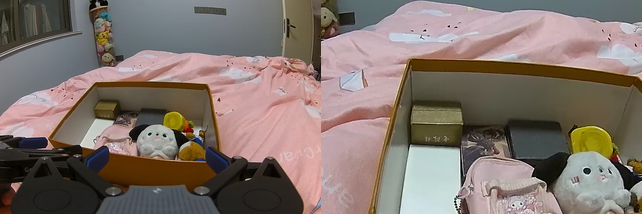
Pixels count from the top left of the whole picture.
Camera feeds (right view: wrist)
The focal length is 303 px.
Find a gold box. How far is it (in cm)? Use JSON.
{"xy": [436, 123], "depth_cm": 33.2}
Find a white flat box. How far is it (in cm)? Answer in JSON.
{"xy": [429, 181], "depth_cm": 30.7}
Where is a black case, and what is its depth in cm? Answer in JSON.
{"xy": [538, 139], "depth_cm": 35.6}
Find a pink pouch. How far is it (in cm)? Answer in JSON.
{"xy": [504, 196], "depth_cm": 26.3}
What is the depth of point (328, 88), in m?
0.447
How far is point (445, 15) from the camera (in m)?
0.961
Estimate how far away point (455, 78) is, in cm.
34.5
